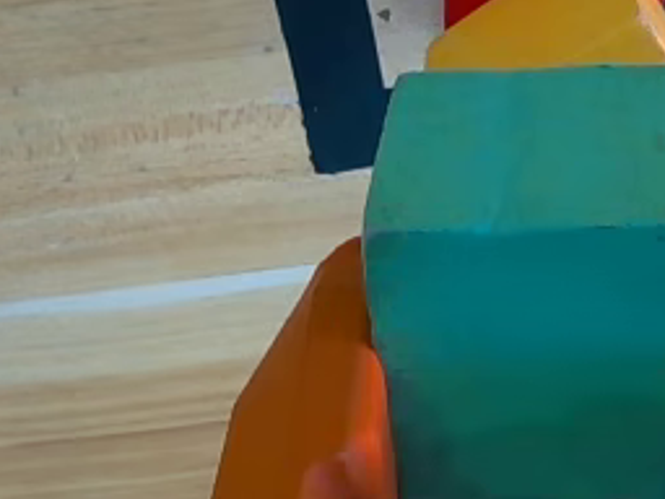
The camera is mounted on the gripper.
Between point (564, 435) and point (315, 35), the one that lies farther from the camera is point (315, 35).
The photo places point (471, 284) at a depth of 108 mm.
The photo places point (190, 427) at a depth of 306 mm.
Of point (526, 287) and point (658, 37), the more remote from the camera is point (658, 37).
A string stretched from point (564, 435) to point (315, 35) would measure 135 mm.
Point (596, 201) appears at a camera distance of 106 mm.
